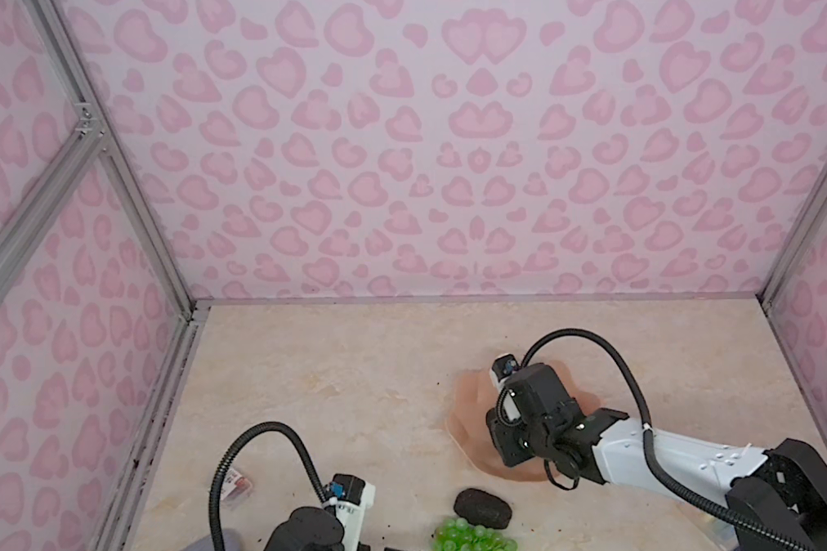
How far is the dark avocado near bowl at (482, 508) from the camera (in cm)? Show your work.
Endpoints: (454, 499), (510, 517)
Actual size ≈ 8.7 cm
Size in pixels = √((510 - 454)² + (517 - 499)²) = 59 px
Focal length ≈ 610 px
Distance from the camera = focal length × actual size / size in pixels = 610 × 8.7 / 59 = 89.9 cm
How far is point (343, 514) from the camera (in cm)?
69.4
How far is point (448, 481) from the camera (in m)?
0.98
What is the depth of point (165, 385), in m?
1.16
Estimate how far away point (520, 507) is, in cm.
94.8
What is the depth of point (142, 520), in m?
0.95
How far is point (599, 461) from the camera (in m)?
0.67
